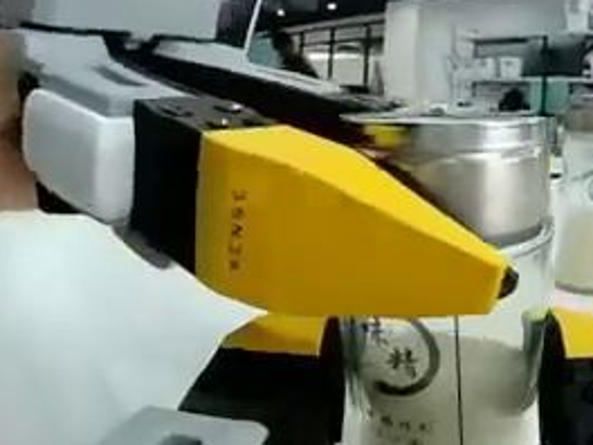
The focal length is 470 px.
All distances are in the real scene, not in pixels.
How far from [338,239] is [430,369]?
1.61 inches

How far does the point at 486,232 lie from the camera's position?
7.5cm

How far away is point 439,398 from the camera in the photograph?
9.2 centimetres

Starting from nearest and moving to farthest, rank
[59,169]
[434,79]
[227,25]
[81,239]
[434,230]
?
[434,230] → [59,169] → [81,239] → [227,25] → [434,79]

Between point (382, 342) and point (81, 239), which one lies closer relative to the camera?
point (382, 342)

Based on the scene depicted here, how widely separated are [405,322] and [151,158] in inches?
2.12

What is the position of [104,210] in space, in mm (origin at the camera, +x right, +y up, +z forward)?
(-36, 0, 85)

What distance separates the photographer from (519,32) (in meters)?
4.644

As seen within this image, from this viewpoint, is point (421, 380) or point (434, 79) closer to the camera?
point (421, 380)

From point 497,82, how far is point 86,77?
17.940 ft

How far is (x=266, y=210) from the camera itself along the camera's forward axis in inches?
2.66

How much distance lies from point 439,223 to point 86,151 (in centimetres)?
6.2

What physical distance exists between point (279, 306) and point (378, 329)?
27 millimetres

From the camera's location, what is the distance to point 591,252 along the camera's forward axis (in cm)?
23.8

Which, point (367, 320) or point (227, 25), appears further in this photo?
point (227, 25)

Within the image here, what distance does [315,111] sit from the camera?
9.1 centimetres

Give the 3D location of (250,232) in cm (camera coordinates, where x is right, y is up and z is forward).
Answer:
(-0.7, -0.2, 7.0)

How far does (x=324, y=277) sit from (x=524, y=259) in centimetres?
3.8

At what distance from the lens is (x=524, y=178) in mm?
74

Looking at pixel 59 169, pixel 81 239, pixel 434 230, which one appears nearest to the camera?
pixel 434 230

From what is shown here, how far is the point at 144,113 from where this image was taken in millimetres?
79

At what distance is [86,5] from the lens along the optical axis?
0.115m

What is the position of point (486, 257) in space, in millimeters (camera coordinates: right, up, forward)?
(25, -5, 61)
